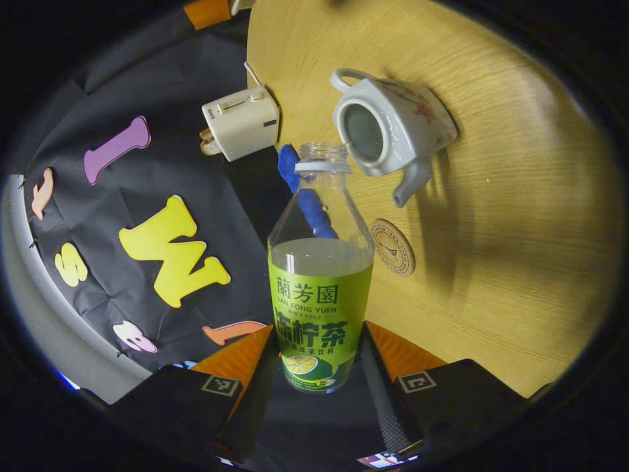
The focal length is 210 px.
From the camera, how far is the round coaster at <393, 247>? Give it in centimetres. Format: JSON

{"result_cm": 29.9}

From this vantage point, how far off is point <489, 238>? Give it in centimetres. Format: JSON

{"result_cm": 13.4}

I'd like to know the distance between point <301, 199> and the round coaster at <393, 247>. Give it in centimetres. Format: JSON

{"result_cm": 23.4}

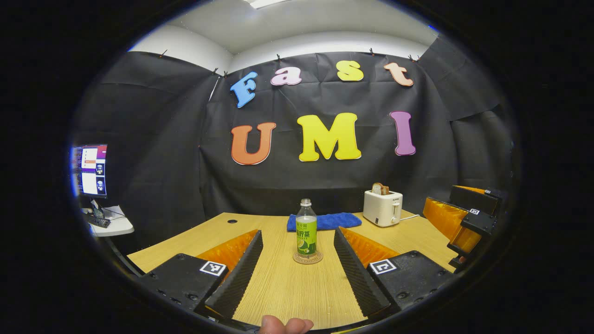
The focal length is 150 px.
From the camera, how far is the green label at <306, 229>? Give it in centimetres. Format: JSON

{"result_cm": 35.1}

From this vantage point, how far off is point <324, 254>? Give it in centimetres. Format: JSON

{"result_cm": 36.5}

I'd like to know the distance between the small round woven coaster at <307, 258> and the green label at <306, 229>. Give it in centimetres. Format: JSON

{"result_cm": 10.5}

